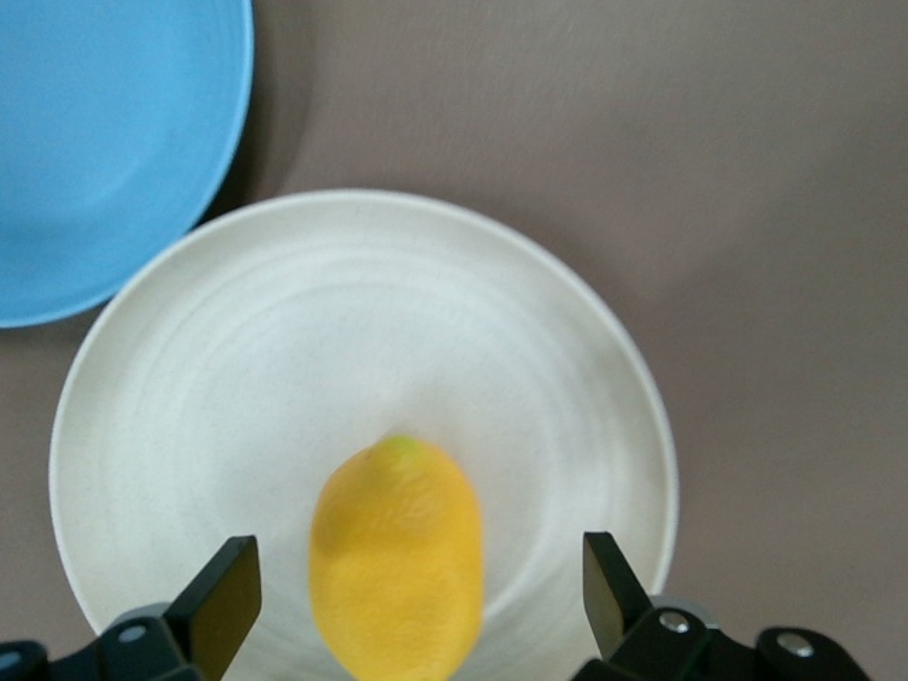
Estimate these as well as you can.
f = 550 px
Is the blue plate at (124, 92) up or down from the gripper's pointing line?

up

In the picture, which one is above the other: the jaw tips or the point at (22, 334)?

the point at (22, 334)

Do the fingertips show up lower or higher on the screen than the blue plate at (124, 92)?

lower

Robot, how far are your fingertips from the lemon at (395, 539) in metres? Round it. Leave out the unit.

0.02

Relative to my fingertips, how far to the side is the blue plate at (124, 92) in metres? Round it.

left by 0.11

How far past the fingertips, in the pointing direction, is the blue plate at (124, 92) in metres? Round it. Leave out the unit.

0.06

